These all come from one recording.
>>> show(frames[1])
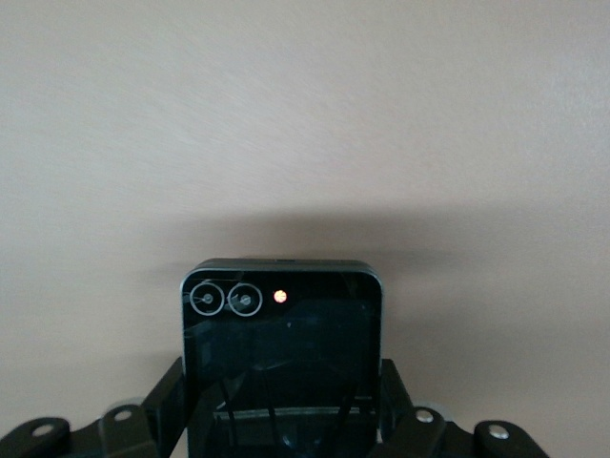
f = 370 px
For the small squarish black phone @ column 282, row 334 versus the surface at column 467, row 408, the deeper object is the surface at column 467, row 408.
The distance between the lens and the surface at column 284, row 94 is 0.160 metres.
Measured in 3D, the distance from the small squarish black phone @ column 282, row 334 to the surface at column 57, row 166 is 0.123 metres.
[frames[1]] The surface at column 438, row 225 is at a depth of 0.169 metres.
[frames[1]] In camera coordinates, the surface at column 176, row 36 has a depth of 0.155 metres.
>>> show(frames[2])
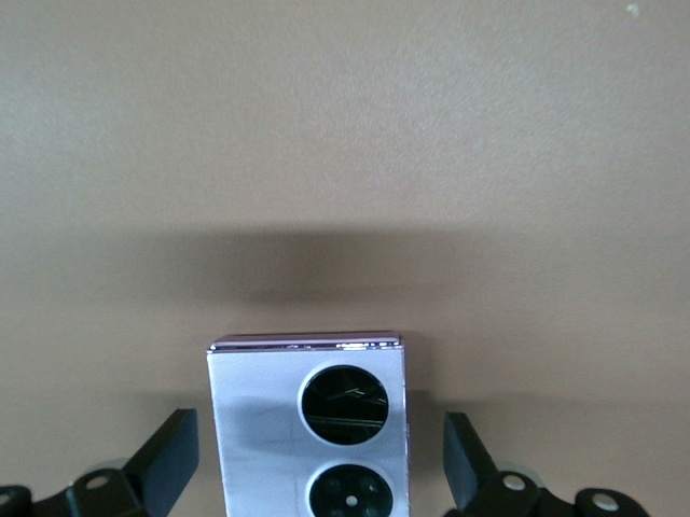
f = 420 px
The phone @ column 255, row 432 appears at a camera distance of 0.149 metres.
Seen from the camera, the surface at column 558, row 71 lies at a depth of 0.143 metres.
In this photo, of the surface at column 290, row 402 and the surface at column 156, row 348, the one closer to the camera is the surface at column 290, row 402.
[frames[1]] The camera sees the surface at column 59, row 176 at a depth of 0.160 metres.
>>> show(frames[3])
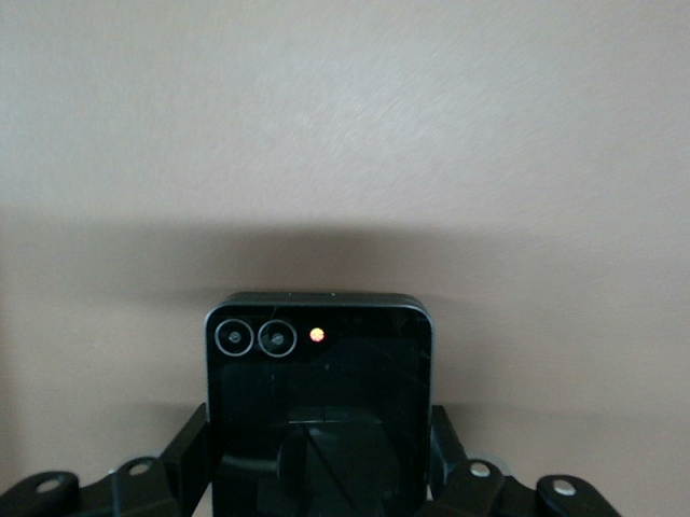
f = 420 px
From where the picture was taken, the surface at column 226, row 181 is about 0.144 metres away.
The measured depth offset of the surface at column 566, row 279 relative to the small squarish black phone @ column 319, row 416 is 0.021 metres.
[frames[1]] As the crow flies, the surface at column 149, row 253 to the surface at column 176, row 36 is 0.094 metres.
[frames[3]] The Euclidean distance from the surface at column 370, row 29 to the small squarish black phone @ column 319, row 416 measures 0.126 metres.
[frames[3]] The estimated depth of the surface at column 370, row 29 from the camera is 0.136 metres.
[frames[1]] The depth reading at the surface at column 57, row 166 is 0.160 metres.
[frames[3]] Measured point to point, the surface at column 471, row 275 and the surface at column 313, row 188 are 0.064 metres apart.
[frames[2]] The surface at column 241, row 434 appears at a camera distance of 0.150 metres.
